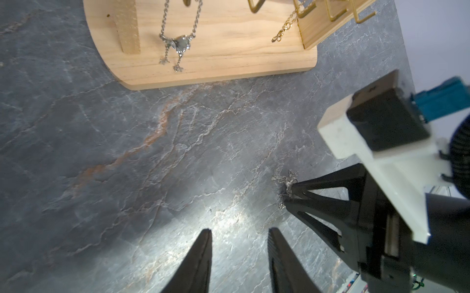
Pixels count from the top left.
> Distance and direction, both horizontal and vertical, from the gripper's aim to the jewelry display stand seen at (x=232, y=51), in centimeters? A rough figure will do.
0 cm left, 9 cm up
> How far is the jewelry display stand seen at (x=232, y=51) in front of your fingers, counting only the direction they point, in centimeters? A rough figure will do.
13 cm
> In this picture, the hook seen at (x=355, y=10) is left of the gripper or right?
right
> Which way, up or down in its own camera frame, should the end effector shift to point directly at the hook seen at (x=355, y=10)?
up
